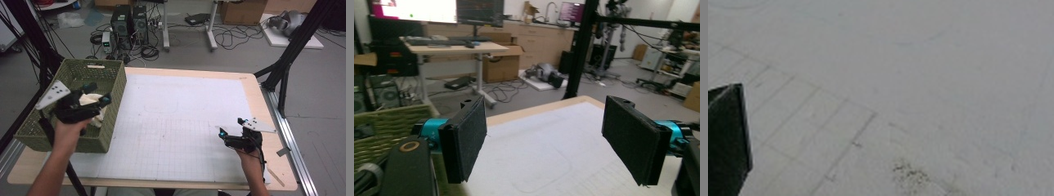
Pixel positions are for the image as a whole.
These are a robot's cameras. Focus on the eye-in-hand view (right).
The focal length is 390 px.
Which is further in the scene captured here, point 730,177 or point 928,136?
point 928,136

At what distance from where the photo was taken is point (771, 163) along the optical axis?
0.192 meters

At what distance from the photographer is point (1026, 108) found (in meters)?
0.221

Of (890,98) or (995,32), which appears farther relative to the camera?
(995,32)

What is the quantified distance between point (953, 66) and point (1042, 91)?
0.054 metres

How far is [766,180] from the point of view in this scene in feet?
0.608

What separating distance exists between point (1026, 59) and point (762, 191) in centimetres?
17.8

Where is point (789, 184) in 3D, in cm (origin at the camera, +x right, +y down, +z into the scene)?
(-4.4, 4.1, 18.4)

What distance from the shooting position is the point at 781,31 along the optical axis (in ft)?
0.885

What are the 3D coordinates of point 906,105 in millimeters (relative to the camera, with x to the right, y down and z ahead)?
(15, 4, 221)

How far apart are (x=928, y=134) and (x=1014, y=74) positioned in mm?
76

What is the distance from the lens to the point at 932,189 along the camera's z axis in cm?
18.3

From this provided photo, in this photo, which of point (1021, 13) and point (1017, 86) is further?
point (1021, 13)

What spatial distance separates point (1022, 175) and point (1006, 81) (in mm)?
68

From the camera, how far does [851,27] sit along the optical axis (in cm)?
27.4

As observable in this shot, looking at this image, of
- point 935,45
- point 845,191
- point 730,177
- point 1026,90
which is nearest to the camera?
point 730,177

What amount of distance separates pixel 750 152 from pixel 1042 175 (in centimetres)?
14.7

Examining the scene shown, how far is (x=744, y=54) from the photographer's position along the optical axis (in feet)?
0.825

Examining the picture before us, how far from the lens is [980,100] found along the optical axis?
22.5 centimetres

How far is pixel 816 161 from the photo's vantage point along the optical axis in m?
0.193

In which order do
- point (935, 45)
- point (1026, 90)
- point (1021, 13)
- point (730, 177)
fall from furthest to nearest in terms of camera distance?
point (1021, 13), point (935, 45), point (1026, 90), point (730, 177)

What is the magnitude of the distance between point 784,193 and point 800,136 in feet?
0.112

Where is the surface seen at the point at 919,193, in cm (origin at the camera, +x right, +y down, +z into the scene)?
(1.8, 4.4, 18.2)
